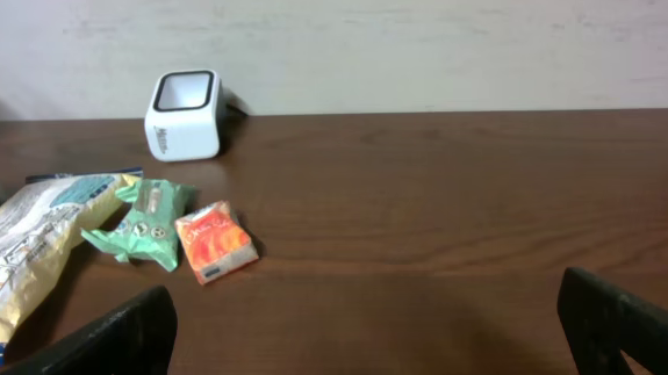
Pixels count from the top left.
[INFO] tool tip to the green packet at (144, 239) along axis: 19.9 centimeters.
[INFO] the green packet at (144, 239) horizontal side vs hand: Left.
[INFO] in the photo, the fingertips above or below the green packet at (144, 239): Below.
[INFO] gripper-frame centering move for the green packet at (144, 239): Left 18.5 centimeters, down 11.5 centimeters.
